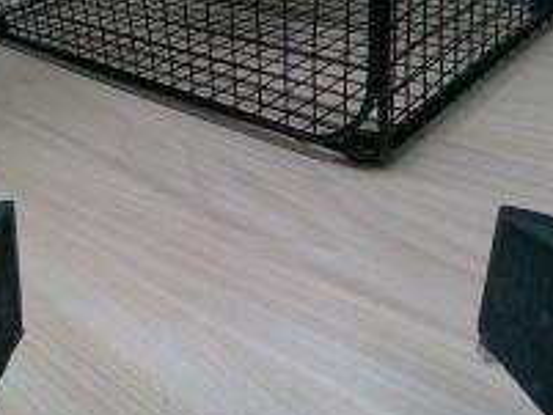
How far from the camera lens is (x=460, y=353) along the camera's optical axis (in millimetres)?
166

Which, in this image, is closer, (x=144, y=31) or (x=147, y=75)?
(x=147, y=75)

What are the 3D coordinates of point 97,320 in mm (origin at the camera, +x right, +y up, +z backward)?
(-55, -34, -178)

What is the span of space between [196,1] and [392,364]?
310 mm

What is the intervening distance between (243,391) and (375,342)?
39 millimetres

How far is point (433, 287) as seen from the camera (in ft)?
0.606

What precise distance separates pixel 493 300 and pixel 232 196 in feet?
0.433

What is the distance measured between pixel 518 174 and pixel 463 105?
5.2 cm

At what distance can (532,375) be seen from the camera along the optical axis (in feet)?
0.317

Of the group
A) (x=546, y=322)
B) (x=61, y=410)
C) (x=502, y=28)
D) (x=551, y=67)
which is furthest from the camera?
(x=502, y=28)

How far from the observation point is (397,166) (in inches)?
9.27

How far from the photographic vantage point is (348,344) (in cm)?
16.9

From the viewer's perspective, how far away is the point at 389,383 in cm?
15.9

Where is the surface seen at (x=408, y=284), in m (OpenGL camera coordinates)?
(0.038, -0.023, -0.186)

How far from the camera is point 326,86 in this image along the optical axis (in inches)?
11.46

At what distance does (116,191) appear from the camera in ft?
0.760

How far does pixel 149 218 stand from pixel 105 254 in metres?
0.023

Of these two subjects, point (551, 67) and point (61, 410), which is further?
point (551, 67)

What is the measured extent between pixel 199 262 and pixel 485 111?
0.145 m

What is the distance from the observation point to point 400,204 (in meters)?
0.217

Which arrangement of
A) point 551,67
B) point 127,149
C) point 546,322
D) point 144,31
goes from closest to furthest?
point 546,322, point 127,149, point 551,67, point 144,31

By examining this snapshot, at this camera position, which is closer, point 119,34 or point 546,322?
point 546,322

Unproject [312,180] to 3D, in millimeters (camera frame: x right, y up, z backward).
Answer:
(13, 11, -231)
